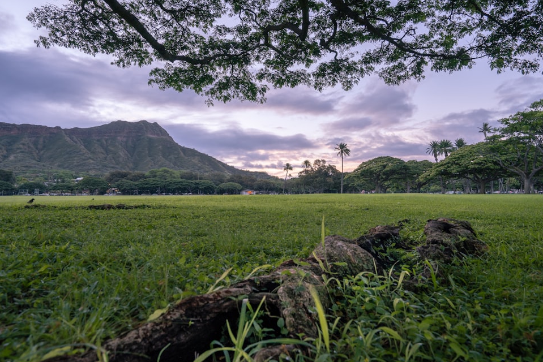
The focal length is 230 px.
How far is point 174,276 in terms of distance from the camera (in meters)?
2.41

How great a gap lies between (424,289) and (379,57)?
9.24m

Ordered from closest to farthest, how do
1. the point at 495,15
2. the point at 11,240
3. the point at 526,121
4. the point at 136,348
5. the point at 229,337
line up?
1. the point at 136,348
2. the point at 229,337
3. the point at 11,240
4. the point at 495,15
5. the point at 526,121

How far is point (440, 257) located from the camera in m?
2.94

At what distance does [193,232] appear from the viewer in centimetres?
533

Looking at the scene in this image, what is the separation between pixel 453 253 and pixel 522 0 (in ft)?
26.9

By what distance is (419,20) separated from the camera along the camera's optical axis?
7.74 m

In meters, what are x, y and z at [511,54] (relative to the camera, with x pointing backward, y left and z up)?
(-7.32, -7.53, 4.00)

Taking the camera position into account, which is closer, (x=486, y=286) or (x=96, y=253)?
(x=486, y=286)

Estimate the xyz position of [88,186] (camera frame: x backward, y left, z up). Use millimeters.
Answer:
(-79405, 62280, -1839)

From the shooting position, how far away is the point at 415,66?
8.67m

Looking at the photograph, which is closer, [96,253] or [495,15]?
[96,253]

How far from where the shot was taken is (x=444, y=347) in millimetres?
1487

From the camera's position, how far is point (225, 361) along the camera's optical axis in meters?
1.43

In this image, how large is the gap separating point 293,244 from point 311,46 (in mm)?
7401

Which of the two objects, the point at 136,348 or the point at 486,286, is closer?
the point at 136,348

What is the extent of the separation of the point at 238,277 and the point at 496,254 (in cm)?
369

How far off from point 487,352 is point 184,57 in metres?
9.31

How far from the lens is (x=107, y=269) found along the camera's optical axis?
255 centimetres

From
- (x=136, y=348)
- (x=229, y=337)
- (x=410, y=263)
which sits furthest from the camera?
(x=410, y=263)

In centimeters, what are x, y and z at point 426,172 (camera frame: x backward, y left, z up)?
(-4748, -3138, 166)

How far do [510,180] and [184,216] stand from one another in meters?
86.8

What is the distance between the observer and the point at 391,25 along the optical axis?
7741 mm
